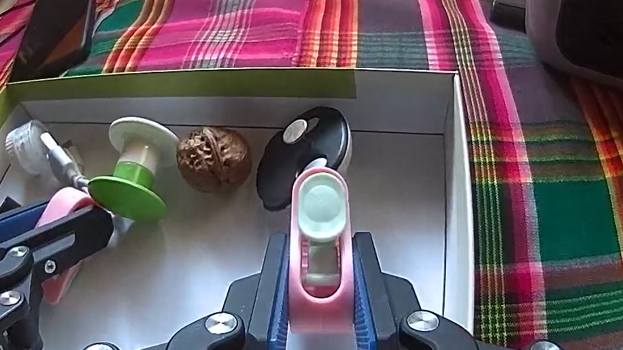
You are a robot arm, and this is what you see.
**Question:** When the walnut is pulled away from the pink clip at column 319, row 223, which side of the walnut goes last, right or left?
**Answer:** right

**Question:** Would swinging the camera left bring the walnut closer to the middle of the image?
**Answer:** yes

